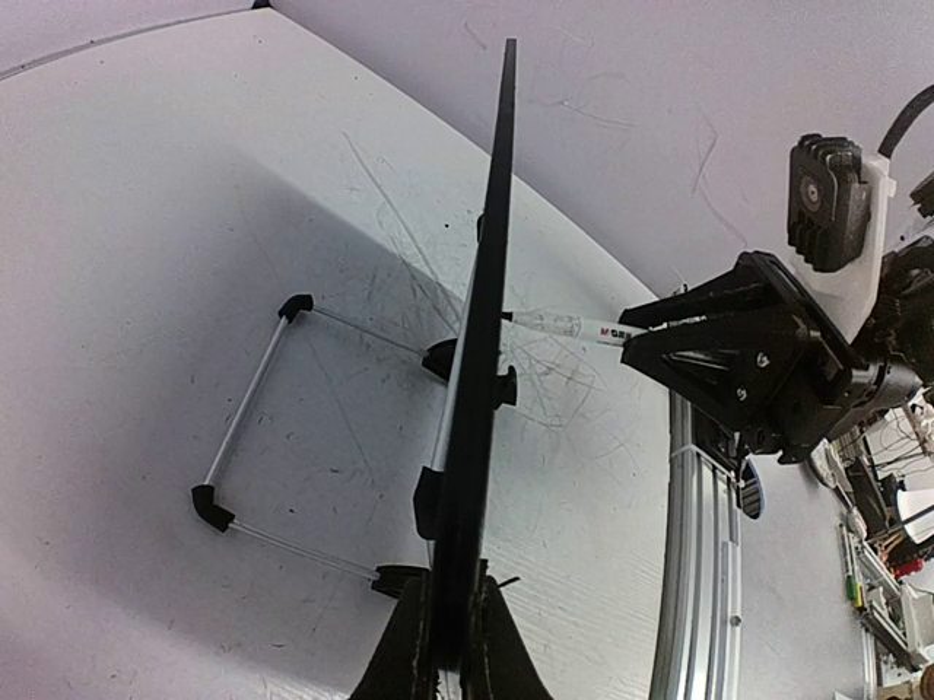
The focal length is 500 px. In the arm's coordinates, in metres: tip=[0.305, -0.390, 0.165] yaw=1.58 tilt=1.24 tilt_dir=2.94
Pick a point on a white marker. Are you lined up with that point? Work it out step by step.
White marker: pixel (569, 327)
Where the gripper would land, going straight down: (280, 645)
Offset right in the picture ≈ 0.068 m
Offset up in the picture ≈ 0.122 m
Picture right, in the arm's axes = (cos(yaw), sin(yaw)) = (cos(1.58), sin(1.58)) = (-0.009, 1.000)
Picture up, in the arm's axes = (-sin(yaw), cos(yaw)) = (-1.000, -0.009)
Move = offset right × picture right + offset up × picture up = 0.068 × (-0.009, 1.000) + 0.122 × (-1.000, -0.009) = (-0.123, 0.067) m
New position = tip + move = (0.305, -0.390) + (-0.123, 0.067) = (0.182, -0.323) m
Length of the move = √((-0.123)² + 0.067²) = 0.140 m
Lined up (within 0.02 m)? 0.140 ≥ 0.02, so no
